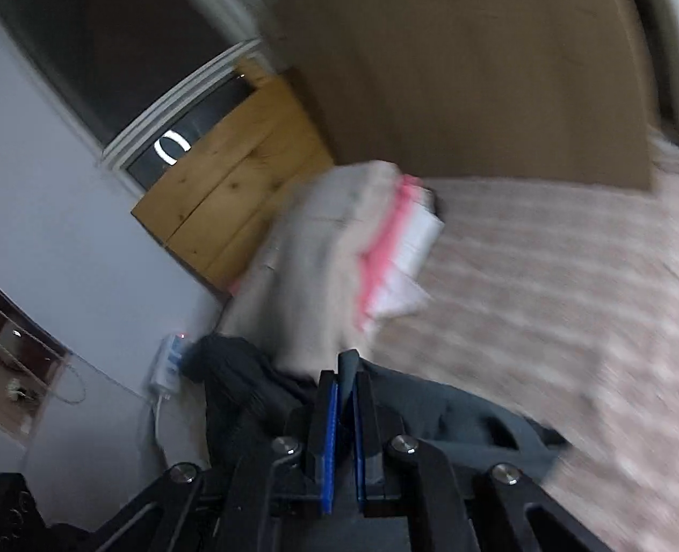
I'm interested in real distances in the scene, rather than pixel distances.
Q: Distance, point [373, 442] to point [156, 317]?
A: Somewhere around 59.3 cm.
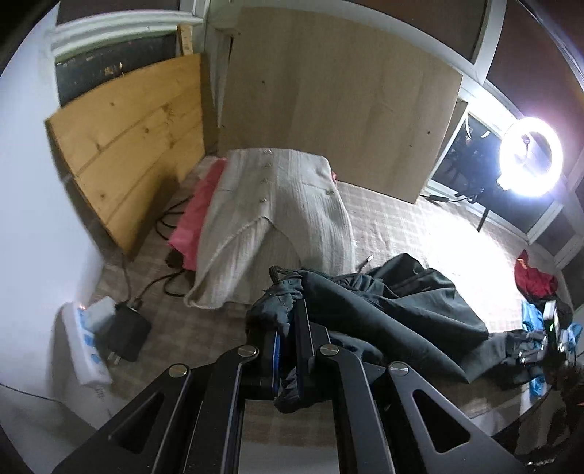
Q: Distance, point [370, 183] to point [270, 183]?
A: Somewhere around 36.5 cm.
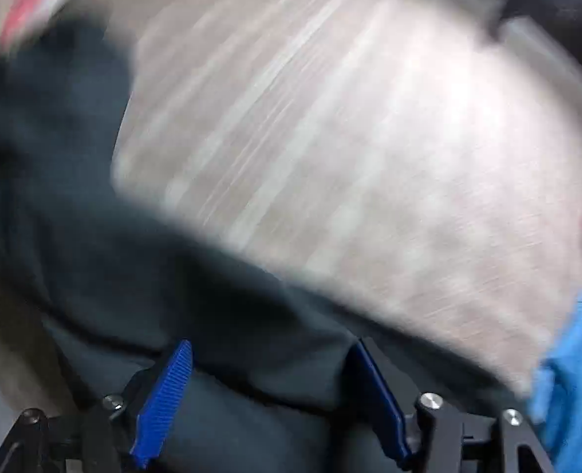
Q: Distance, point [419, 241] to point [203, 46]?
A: Somewhere around 20.5 cm.
